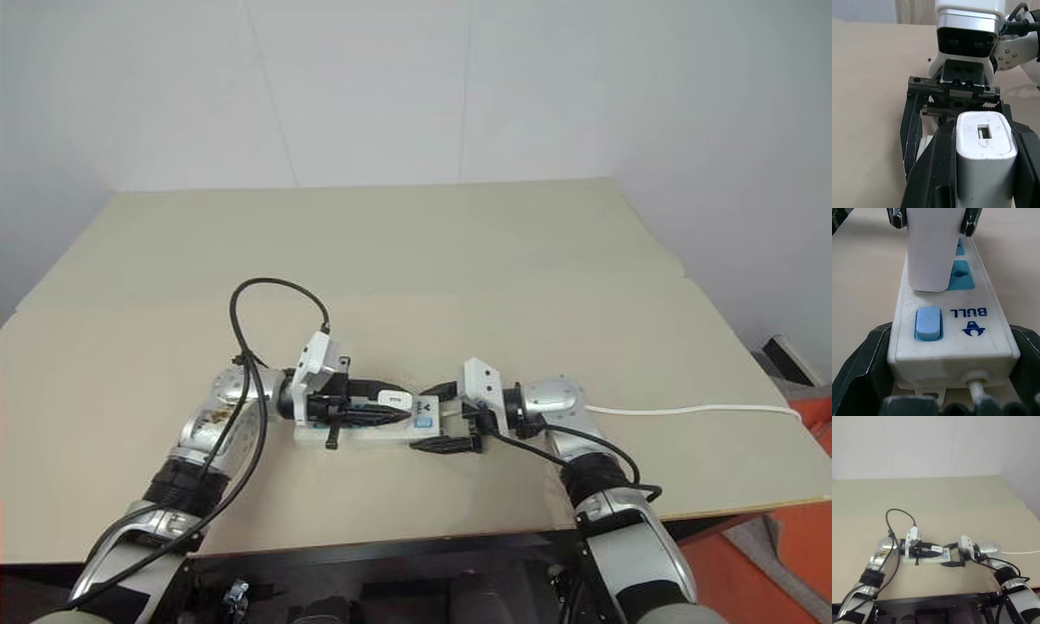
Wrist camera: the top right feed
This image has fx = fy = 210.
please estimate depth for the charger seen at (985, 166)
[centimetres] It's about 6.8 cm away.
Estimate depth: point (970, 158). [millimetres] It's about 68 mm away.
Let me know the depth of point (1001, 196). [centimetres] Close to 7.1 cm.
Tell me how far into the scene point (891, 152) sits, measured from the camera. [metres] Point (891, 152) sits about 0.193 m away.
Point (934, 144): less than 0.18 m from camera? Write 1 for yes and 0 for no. 1
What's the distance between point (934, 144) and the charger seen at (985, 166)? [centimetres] 2.0 cm
